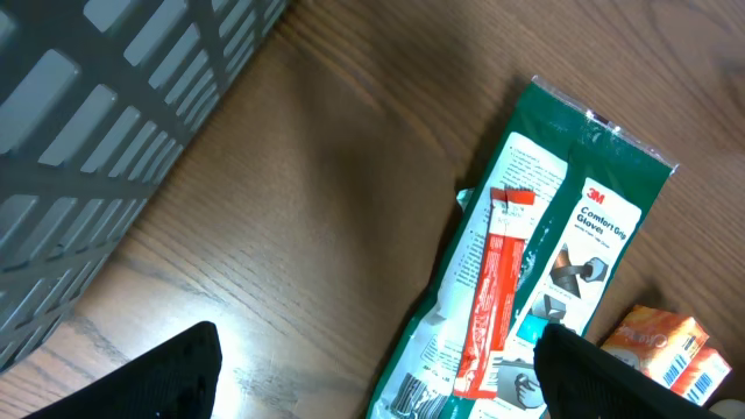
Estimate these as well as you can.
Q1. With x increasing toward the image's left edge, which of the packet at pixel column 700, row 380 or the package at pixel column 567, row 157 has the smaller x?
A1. the packet

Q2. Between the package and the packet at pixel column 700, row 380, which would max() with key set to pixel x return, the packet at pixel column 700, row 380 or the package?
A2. the packet

